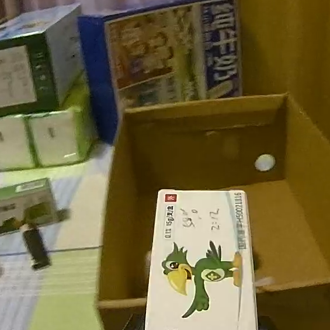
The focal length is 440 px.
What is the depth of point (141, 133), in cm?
55.0
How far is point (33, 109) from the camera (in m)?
0.65
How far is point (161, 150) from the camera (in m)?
0.57
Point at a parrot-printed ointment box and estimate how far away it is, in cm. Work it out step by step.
Pixel: (202, 313)
Endpoints: (145, 317), (256, 318)
Size in the image = √((256 - 145)² + (318 - 317)²) = 111 px
Actual size ≈ 3.5 cm
Depth = focal length × actual size / size in the image = 440 × 3.5 / 111 = 13.9 cm
